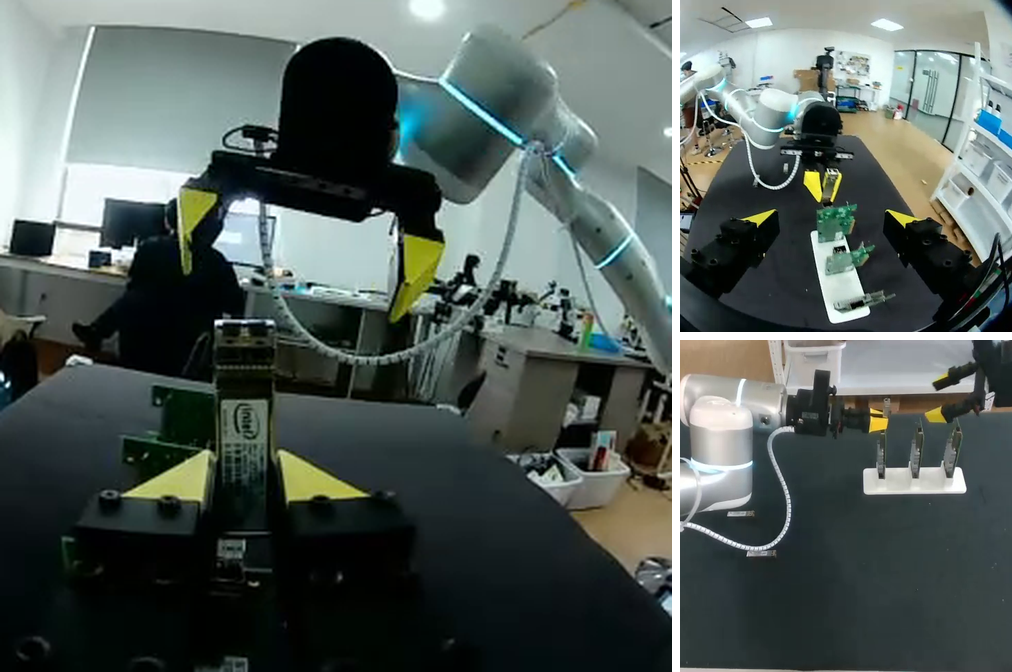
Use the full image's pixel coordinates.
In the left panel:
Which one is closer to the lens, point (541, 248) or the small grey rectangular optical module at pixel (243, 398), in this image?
The small grey rectangular optical module at pixel (243, 398).
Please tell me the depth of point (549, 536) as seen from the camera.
0.40 meters.
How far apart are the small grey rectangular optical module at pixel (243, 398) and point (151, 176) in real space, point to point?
3.12 meters.
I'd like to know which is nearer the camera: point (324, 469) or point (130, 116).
Point (324, 469).
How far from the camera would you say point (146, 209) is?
2.51 meters.
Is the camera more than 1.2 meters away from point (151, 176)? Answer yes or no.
Yes.
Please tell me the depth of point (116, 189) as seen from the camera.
2.69 meters.
